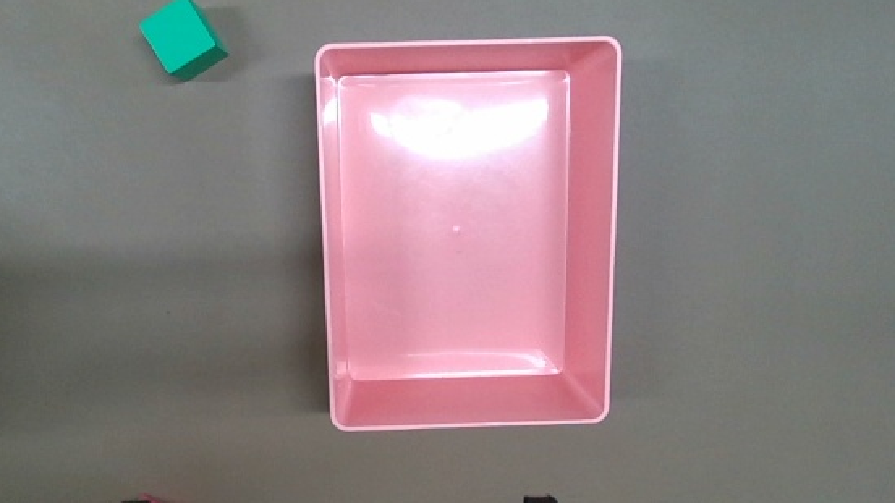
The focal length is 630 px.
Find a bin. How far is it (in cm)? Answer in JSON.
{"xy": [604, 228], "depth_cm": 52.6}
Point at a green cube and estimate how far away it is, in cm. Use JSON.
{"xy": [183, 38], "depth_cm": 53.3}
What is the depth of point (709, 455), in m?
0.655
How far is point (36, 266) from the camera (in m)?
0.616
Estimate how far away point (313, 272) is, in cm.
61.8
